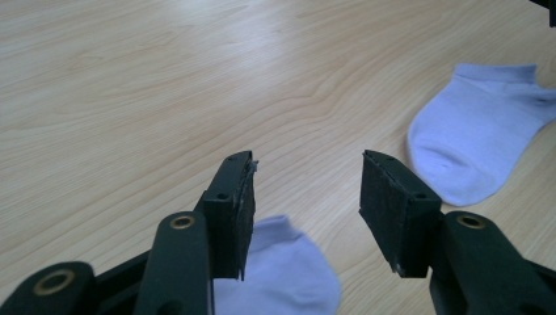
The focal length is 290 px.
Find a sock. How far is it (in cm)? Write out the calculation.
Location: (474, 127)
Endpoints: (439, 92), (518, 156)
Size in pixels = sqrt((518 - 439)^2 + (156 - 92)^2) = 102 px
True size: about 8.0 cm
Depth = focal length * true size / size in pixels = 290 * 8.0 / 102 = 22.7 cm
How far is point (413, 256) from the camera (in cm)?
7.3
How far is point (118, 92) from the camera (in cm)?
25.5
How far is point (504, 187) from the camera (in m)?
0.21
